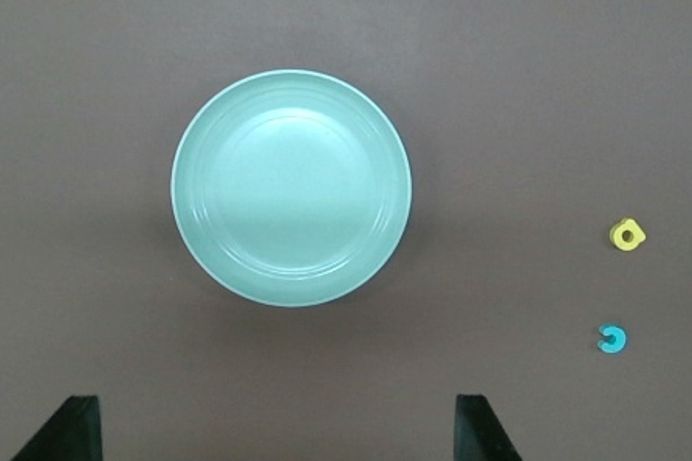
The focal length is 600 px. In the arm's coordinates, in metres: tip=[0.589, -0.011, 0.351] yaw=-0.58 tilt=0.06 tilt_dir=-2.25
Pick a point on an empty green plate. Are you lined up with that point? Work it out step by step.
Empty green plate: at (293, 189)
Where the gripper would land: (308, 192)
Error right in the picture: about -0.013 m
Error up in the picture: about 0.003 m
Picture right, in the arm's axes = (cos(yaw), sin(yaw)) = (cos(-0.58), sin(-0.58)) = (0.836, -0.548)
Picture up, in the arm's axes = (-sin(yaw), cos(yaw)) = (0.548, 0.836)
Move = error right * picture right + error up * picture up = -0.013 * (0.836, -0.548) + 0.003 * (0.548, 0.836) = (-0.009, 0.010) m
New position = tip + move = (0.589, -0.011) + (-0.009, 0.010) = (0.580, -0.001) m
Length of the move = sqrt((-0.009)^2 + 0.010^2) = 0.013 m
Lined up (within 0.02 m)? 0.013 < 0.02, so yes
